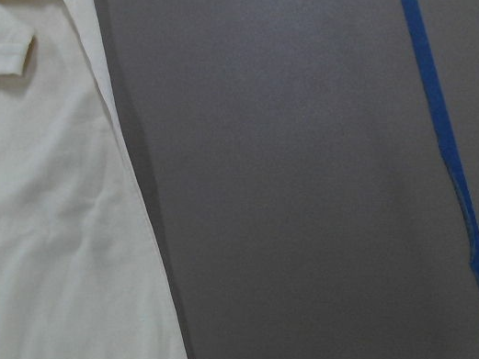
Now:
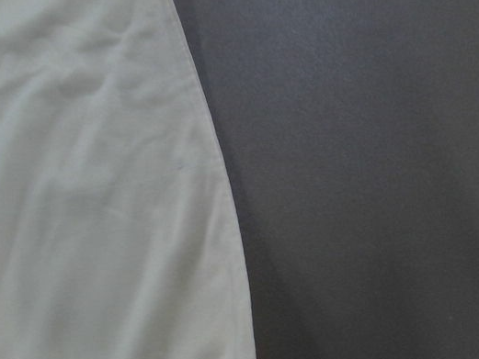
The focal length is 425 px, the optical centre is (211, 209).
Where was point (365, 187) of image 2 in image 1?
[288, 338]
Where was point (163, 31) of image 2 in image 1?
[128, 198]
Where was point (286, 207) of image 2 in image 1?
[226, 354]
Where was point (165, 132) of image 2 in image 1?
[131, 289]
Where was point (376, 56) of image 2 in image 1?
[300, 221]
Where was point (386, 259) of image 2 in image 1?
out of view
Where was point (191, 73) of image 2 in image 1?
[151, 237]
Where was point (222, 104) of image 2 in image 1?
[176, 263]
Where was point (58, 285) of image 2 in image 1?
out of view
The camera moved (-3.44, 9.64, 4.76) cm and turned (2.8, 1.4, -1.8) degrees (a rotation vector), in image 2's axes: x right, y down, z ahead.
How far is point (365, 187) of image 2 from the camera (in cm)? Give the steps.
In image 1: (288, 338)
Lens distortion: small
Corrected for the turn = (288, 338) rotated by (-2.8, -1.4, 1.8) degrees = (274, 363)
Shift in y = 363 - 187 = 176 px
Pixels from centre = 363 - 209 = 154 px
Depth = (focal length × move down - pixels from centre × move ahead) / shift = (425 × 9.64 - 154 × 4.76) / 176 = (4097 - 733.04) / 176 = 3363.96 / 176 = 19.1 cm
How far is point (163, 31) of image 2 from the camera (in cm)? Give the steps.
In image 1: (128, 198)
Lens distortion: small
Corrected for the turn = (128, 198) rotated by (-2.8, -1.4, 1.8) degrees = (117, 216)
Shift in y = 216 - 31 = 185 px
Pixels from centre = 216 - 209 = 7 px
Depth = (focal length × move down - pixels from centre × move ahead) / shift = (425 × 9.64 - 7 × 4.76) / 185 = (4097 - 33.32) / 185 = 4063.68 / 185 = 22.0 cm
